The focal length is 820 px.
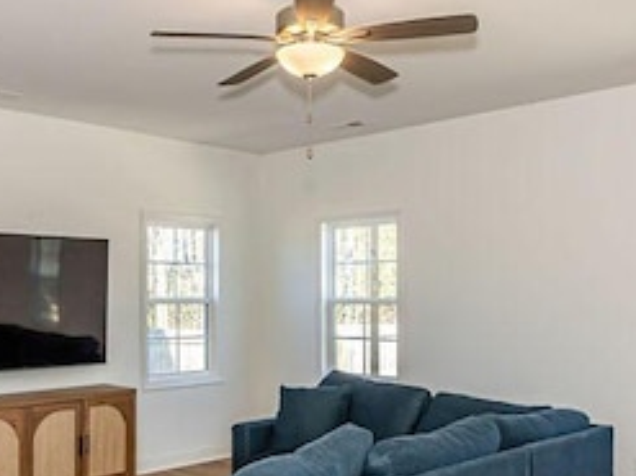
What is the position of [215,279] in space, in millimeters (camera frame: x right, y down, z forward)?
(-906, 371, 7032)

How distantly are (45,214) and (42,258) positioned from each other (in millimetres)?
397

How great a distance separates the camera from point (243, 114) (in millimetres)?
5866

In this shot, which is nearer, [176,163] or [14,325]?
[14,325]

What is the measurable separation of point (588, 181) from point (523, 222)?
50cm

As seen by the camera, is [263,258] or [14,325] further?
[263,258]

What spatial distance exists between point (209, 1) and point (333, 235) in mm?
3586

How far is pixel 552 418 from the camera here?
4147mm

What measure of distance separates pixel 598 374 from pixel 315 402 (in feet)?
5.92

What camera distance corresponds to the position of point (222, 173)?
7.17m

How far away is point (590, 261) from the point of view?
18.0 ft

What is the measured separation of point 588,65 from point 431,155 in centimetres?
162

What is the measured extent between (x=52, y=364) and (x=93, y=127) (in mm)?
1809

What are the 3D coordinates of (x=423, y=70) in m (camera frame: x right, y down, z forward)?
(0.57, -0.92, 4.91)

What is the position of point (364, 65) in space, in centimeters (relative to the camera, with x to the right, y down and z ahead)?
(17, -69, 352)

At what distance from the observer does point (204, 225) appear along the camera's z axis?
23.0 ft

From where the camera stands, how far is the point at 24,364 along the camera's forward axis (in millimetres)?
5412

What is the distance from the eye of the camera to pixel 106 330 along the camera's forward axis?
609 cm

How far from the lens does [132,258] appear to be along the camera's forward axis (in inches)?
251

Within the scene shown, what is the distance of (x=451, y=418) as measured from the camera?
15.7 ft
